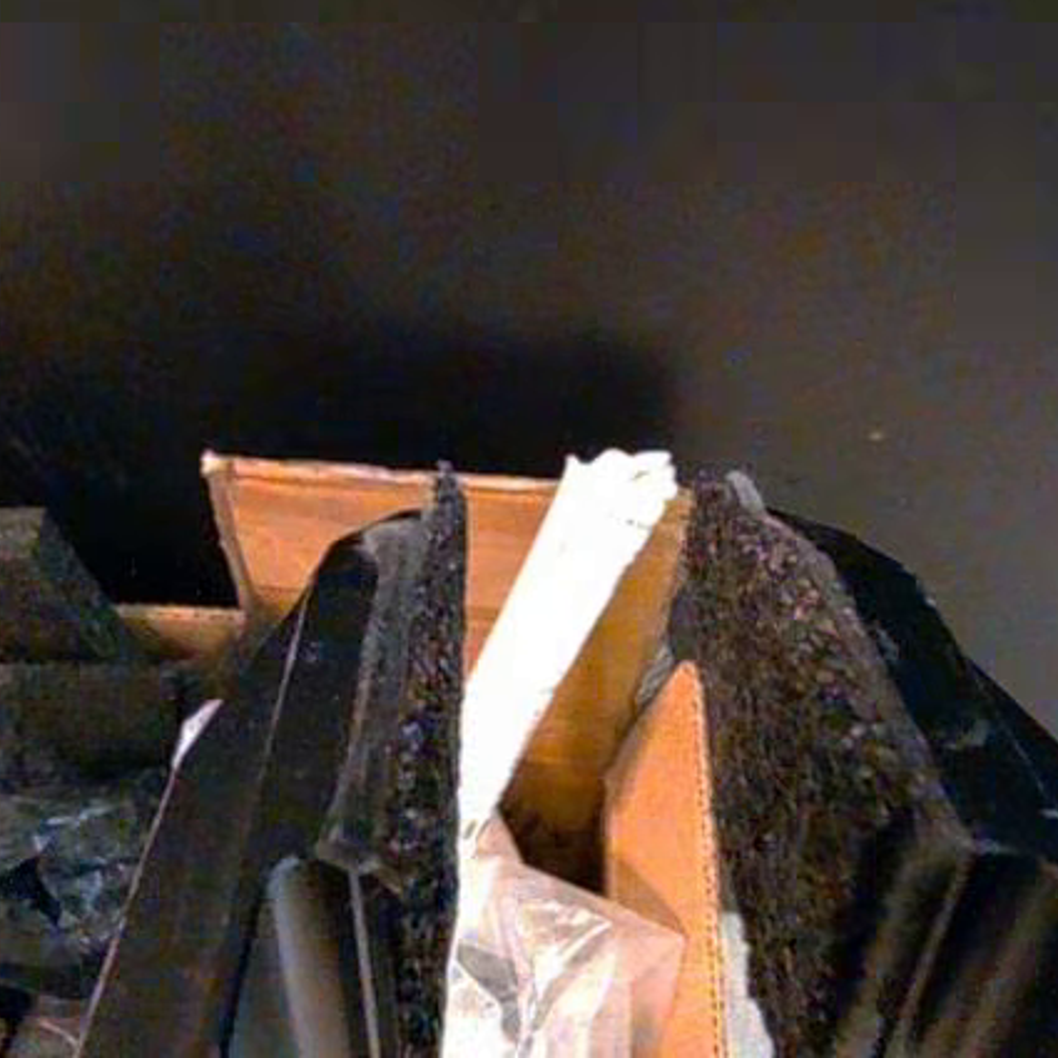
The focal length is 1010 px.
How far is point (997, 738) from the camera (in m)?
0.07
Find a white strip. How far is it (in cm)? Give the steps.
Pixel: (608, 509)
Edge pixels: (502, 610), (578, 653)
Size in the image = √((578 - 502)² + (653 - 610)²) = 87 px
Actual size ≈ 2.5 cm
Depth = focal length · actual size / size in the image = 1010 · 2.5 / 87 = 29.0 cm
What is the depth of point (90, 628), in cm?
36.7
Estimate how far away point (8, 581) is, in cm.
34.7
